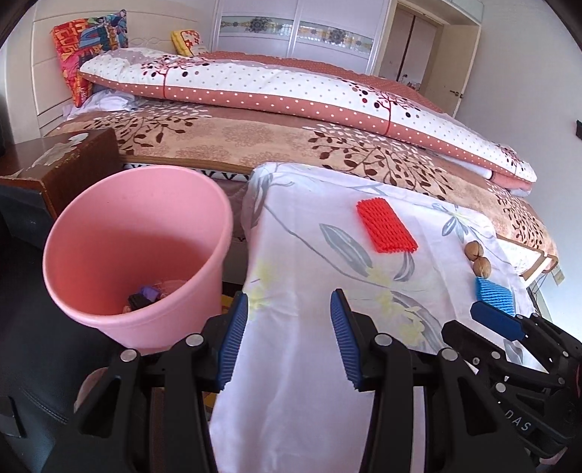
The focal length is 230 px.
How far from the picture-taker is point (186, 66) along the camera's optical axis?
0.445 meters

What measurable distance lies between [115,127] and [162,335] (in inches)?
20.77

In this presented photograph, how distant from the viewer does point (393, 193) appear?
36.9 cm

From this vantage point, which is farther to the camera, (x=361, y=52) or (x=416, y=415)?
(x=361, y=52)

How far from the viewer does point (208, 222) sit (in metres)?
0.274

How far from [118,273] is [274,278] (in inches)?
10.28

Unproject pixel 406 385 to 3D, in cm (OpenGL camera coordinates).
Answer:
(3.5, -4.4, -5.3)

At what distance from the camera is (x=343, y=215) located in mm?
312

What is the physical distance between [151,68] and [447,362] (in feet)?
2.507

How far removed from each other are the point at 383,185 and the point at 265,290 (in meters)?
0.288

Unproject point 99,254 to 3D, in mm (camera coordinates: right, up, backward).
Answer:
(-264, -25, -239)

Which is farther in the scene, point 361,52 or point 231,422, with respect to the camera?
point 361,52

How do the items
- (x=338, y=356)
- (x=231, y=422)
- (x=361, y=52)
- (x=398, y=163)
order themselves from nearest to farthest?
(x=231, y=422) < (x=338, y=356) < (x=398, y=163) < (x=361, y=52)

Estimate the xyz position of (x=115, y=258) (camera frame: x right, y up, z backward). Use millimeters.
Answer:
(-264, -33, -274)

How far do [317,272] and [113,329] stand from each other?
197 millimetres

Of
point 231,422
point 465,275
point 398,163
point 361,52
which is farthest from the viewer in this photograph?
point 361,52

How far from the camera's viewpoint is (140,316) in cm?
13.1

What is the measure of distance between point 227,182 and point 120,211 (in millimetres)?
199

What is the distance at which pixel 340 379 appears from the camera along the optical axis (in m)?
0.157

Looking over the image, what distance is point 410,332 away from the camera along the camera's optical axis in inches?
7.78

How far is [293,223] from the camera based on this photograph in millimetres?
280

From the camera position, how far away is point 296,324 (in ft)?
0.612

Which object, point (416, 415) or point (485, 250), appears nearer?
point (416, 415)
